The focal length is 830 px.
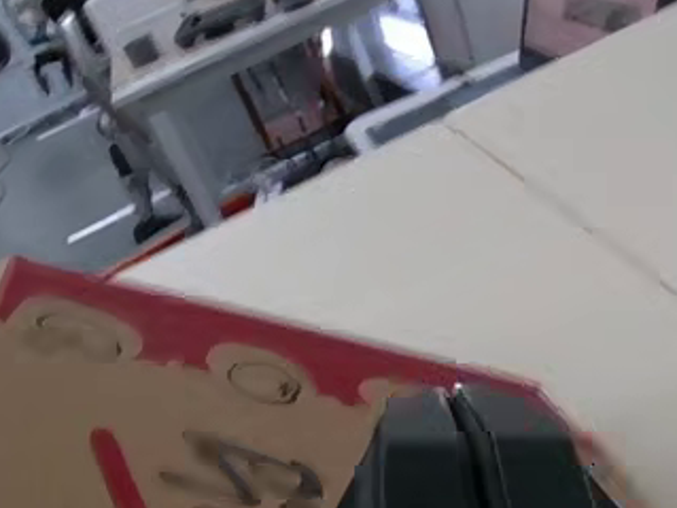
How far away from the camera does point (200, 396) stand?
165 mm

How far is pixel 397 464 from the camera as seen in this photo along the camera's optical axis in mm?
71

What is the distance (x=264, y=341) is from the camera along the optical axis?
20.4cm

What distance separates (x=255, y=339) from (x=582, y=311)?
0.231 m

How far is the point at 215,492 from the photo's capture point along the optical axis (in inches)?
5.39

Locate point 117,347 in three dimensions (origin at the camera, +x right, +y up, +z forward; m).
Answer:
(-0.045, -0.020, 0.173)

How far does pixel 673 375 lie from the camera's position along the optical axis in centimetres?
32.6

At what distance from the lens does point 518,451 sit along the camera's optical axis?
0.072 m

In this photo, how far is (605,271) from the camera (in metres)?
0.411

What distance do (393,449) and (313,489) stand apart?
0.268ft

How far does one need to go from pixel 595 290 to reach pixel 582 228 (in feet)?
0.216

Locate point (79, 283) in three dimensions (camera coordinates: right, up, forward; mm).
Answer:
(-59, -7, 194)

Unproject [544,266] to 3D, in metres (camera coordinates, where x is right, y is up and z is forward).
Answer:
(0.110, -0.007, 0.438)

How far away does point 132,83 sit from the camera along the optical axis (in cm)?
166.3

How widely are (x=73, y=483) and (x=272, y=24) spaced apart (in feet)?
5.155

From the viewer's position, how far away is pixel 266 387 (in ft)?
0.593
